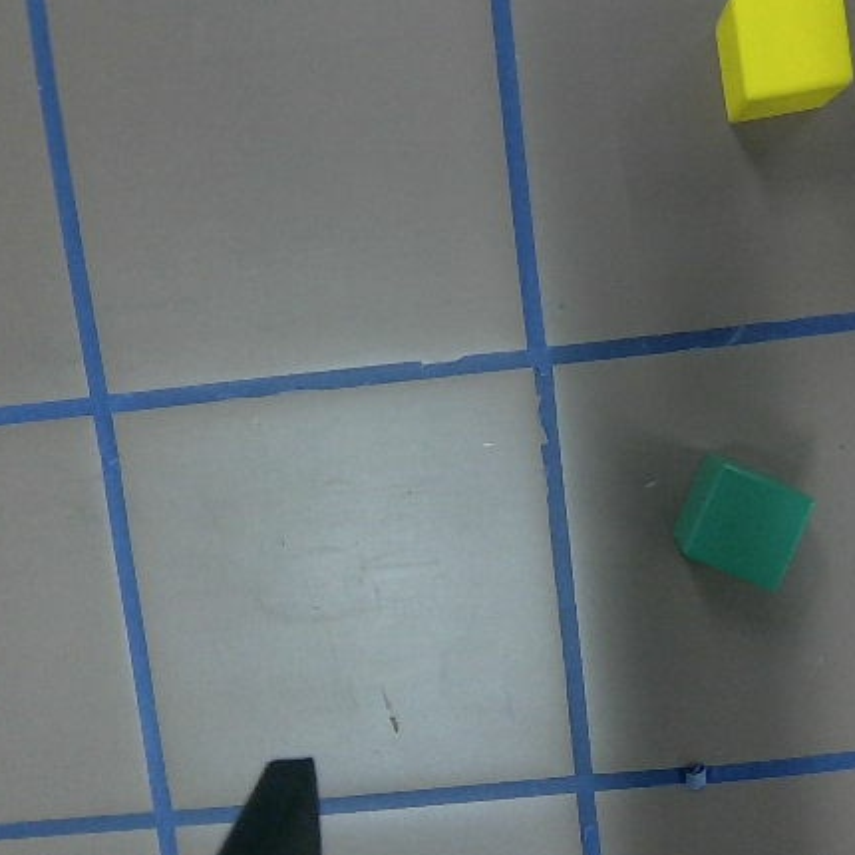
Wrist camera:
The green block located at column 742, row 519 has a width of 5.6 centimeters.
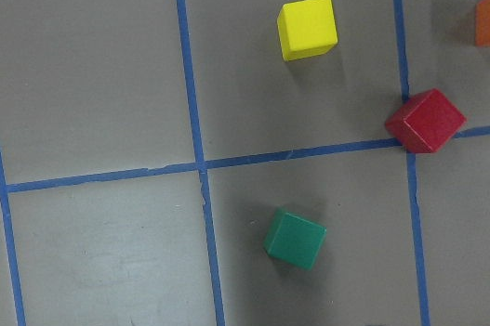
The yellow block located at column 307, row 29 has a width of 5.8 centimeters.
